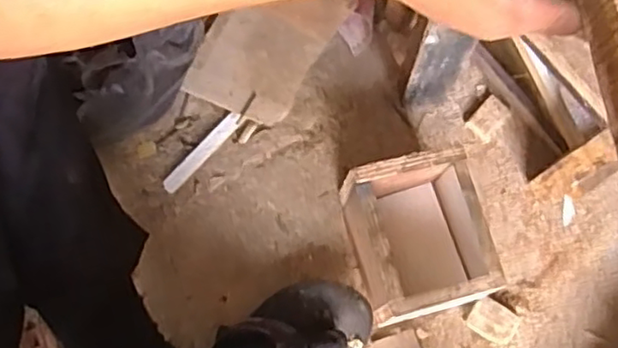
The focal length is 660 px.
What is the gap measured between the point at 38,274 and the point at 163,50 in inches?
9.59

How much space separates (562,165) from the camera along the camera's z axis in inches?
28.15

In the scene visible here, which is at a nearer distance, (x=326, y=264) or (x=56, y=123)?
(x=56, y=123)

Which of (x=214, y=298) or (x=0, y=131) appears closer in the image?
(x=0, y=131)

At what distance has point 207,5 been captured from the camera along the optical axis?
1.067 feet

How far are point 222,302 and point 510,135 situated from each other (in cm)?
40.7

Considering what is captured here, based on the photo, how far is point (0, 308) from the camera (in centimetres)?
54.8

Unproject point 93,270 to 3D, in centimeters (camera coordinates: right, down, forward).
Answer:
(-19.9, 8.9, 60.7)

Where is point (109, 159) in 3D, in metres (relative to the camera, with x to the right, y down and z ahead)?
(-0.240, -0.017, 0.792)

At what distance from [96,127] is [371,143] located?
0.328m

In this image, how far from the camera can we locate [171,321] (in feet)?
2.422

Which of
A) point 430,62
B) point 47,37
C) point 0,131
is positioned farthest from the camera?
point 430,62

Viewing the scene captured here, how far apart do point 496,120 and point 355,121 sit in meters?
0.177

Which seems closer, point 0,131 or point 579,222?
point 0,131

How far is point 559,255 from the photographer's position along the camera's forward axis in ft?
2.569

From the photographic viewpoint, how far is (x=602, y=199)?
0.805 meters

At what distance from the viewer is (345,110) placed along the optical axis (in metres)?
0.830

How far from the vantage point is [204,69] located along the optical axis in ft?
2.662

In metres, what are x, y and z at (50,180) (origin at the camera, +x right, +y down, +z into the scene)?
(-0.225, 0.006, 0.571)

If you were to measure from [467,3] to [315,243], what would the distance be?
1.624 ft

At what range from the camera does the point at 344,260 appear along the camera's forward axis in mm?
763

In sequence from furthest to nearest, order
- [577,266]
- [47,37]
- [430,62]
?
1. [577,266]
2. [430,62]
3. [47,37]

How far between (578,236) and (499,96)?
0.196 m
